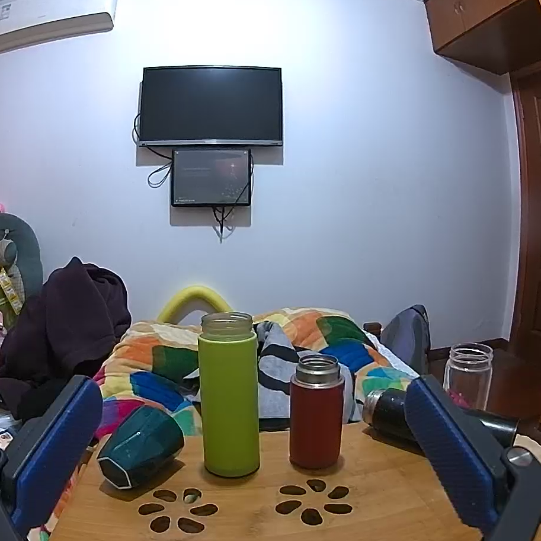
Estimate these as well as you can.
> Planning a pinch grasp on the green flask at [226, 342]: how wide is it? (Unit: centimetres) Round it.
6 centimetres
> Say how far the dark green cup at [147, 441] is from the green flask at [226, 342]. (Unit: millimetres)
140 millimetres
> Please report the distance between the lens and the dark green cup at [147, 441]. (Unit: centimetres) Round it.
34 centimetres
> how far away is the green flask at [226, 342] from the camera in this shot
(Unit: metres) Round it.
0.35 metres
